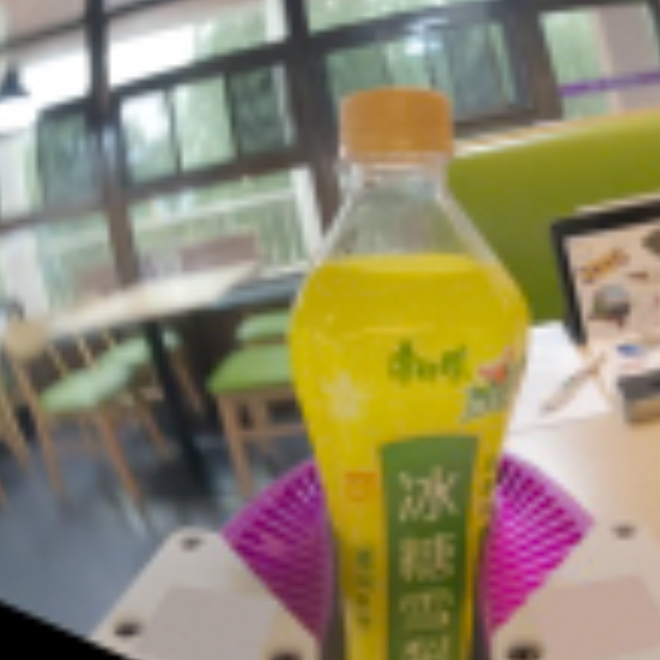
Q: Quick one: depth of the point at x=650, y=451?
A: 34.6 cm
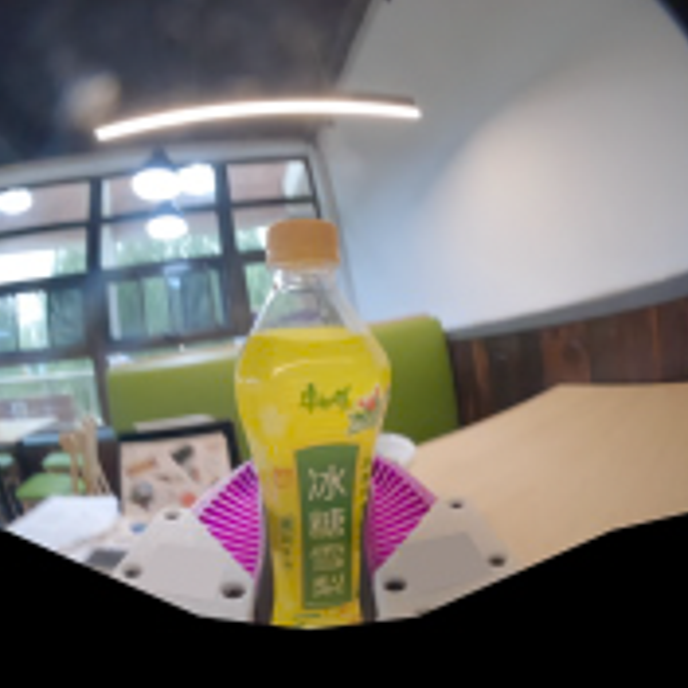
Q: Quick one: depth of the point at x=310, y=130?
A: 299.4 cm
